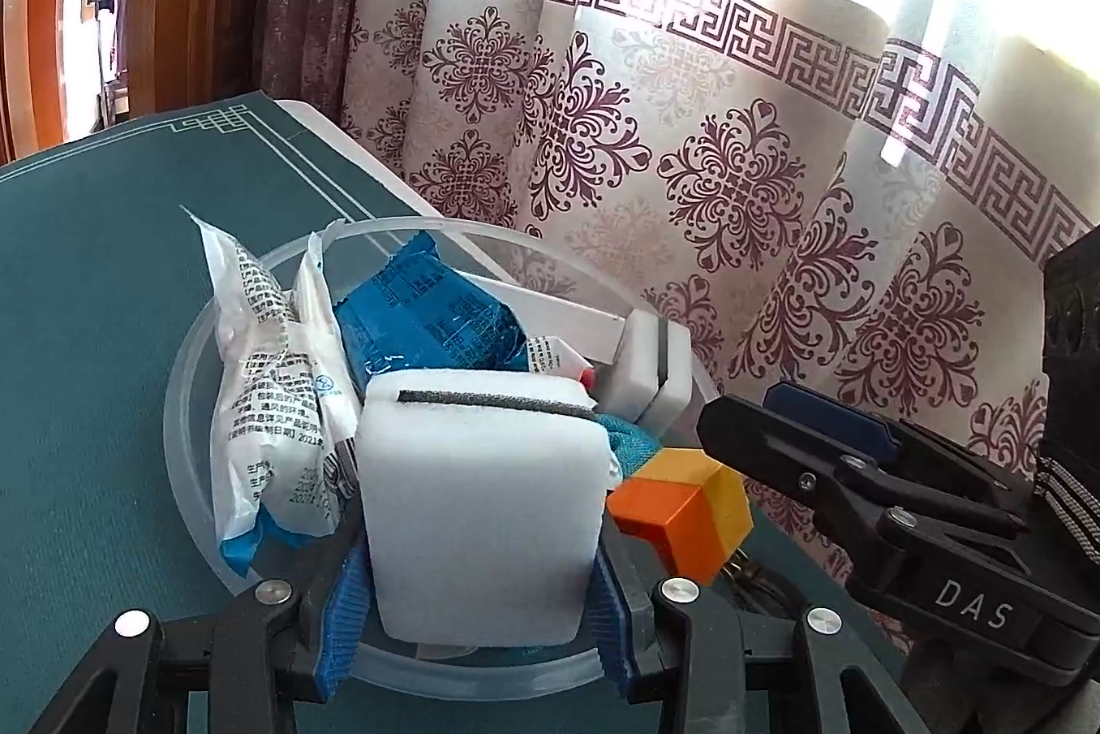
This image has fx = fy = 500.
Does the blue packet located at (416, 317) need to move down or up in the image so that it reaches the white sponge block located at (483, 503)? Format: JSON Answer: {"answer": "down"}
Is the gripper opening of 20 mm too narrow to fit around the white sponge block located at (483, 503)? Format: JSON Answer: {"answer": true}
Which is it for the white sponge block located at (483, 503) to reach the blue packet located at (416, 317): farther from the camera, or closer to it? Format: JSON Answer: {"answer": "farther"}
